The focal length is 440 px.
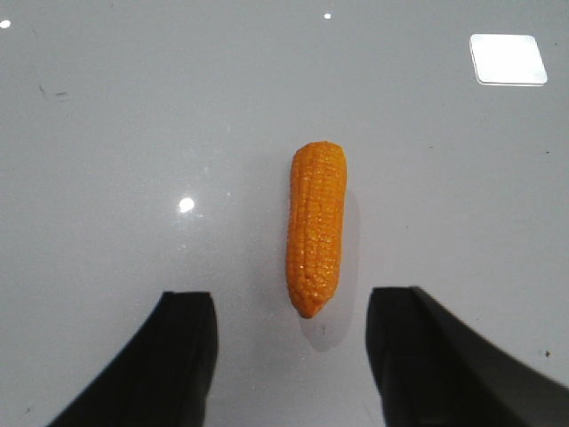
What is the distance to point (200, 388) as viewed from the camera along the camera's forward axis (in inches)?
3.64

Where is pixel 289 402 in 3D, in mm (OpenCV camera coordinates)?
(5, 129, 285)

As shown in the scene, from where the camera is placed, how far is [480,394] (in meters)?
0.073

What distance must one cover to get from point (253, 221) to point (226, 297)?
0.213 ft

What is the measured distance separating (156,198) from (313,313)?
0.164 meters

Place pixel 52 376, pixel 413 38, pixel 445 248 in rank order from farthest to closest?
pixel 413 38, pixel 445 248, pixel 52 376

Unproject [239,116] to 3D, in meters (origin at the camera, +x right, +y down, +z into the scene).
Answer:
(-0.039, -0.081, 0.409)

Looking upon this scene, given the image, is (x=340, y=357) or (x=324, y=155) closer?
(x=340, y=357)

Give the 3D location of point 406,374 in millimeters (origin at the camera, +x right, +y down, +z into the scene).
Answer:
(24, 33, 85)

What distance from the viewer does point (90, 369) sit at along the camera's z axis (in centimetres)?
29.7

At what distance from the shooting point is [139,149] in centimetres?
39.1

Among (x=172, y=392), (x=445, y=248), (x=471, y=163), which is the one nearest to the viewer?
(x=172, y=392)

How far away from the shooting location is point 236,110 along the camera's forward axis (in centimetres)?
41.3

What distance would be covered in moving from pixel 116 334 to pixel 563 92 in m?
0.444

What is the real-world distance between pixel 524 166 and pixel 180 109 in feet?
1.019

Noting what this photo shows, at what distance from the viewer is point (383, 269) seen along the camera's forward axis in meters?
0.331

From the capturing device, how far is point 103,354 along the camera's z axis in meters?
0.302

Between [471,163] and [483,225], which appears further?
[471,163]

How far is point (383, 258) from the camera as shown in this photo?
1.099 feet

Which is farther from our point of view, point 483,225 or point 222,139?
point 222,139

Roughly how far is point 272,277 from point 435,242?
12.9cm

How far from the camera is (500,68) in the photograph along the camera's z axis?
1.429 feet
